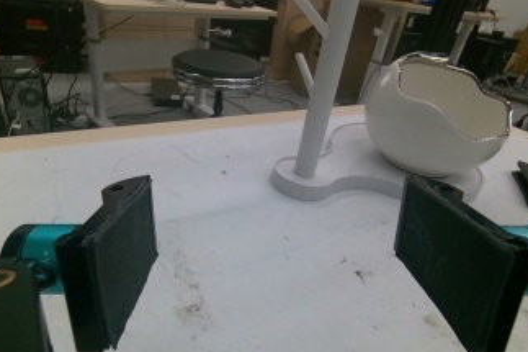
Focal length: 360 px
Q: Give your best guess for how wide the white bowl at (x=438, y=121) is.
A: My estimate is 12.8 centimeters.
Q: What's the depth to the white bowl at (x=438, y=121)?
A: The white bowl at (x=438, y=121) sits about 30.6 centimeters away.
